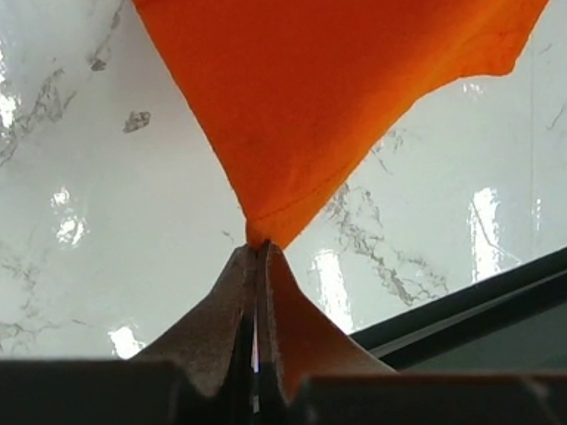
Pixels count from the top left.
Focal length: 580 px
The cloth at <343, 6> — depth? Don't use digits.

one hundred eighty-one millimetres

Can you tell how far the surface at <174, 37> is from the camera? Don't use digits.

one hundred seventy-eight millimetres

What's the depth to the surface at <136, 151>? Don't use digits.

two hundred twelve millimetres

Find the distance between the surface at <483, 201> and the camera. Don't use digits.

two hundred seventy-nine millimetres

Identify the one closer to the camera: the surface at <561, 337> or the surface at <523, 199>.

the surface at <523, 199>

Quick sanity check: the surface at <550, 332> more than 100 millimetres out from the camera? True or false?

true

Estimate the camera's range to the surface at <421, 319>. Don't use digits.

three hundred six millimetres

